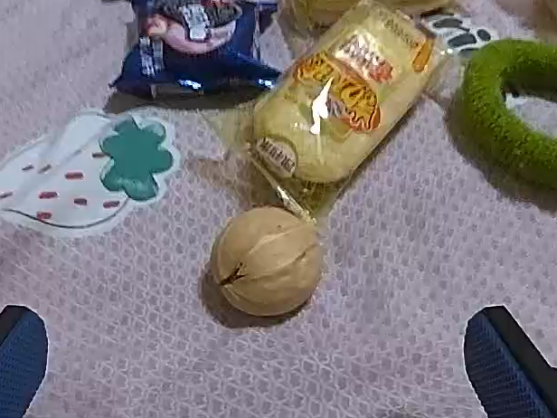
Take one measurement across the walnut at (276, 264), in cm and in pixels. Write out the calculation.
Physical size ~ 3.3 cm
Edges: (223, 227), (313, 291)
Apparent size = sqrt((313 - 223)**2 + (291 - 227)**2) = 110 px
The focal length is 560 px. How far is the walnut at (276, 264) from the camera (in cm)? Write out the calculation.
Depth = focal length * physical size / apparent size = 560 * 3.3 / 110 = 16.8 cm
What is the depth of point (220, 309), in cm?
16.8
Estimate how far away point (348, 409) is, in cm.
14.5
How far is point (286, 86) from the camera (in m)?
0.193
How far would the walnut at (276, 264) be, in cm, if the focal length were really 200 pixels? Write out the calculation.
Depth = focal length * physical size / apparent size = 200 * 3.3 / 110 = 6.0 cm
